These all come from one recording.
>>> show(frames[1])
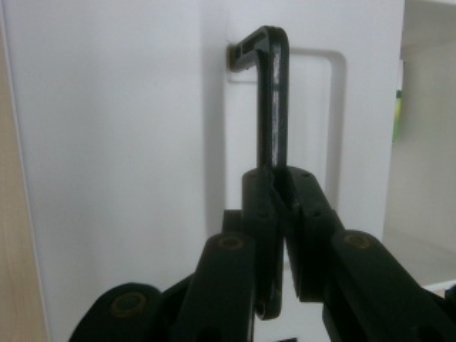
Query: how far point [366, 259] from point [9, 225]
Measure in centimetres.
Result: 32.2
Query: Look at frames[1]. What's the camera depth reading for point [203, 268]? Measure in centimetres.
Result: 6.5
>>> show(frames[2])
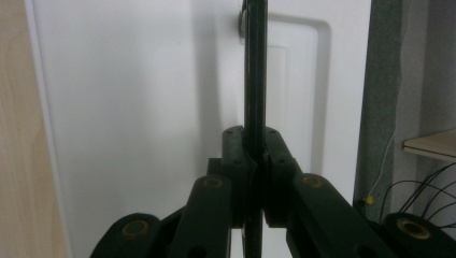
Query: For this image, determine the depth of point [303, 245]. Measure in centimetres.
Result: 6.6
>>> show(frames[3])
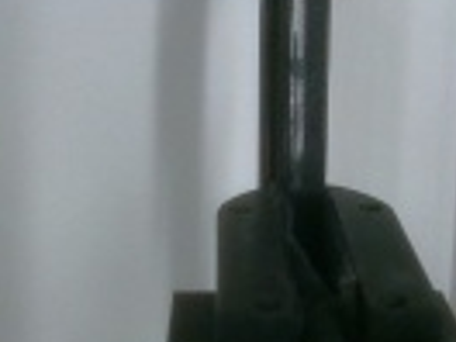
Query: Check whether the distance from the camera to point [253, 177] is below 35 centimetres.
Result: yes
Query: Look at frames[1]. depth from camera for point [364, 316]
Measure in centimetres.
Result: 5.4
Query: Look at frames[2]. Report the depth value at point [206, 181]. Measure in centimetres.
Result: 7.3
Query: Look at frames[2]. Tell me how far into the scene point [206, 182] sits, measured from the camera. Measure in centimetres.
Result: 7.2
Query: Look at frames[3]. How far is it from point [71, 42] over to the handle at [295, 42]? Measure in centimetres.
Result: 10.0
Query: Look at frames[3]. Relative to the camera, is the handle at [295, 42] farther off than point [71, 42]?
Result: no
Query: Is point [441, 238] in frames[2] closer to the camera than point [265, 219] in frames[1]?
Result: yes
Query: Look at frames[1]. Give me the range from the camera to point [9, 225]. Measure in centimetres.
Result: 29.1
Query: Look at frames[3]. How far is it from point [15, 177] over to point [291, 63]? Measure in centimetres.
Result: 11.1
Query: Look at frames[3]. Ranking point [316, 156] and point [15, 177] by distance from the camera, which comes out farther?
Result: point [15, 177]
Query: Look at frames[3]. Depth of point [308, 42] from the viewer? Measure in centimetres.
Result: 11.8
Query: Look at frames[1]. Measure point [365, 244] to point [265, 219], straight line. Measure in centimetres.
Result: 2.5
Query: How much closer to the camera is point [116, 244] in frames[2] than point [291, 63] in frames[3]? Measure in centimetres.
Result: 6.5
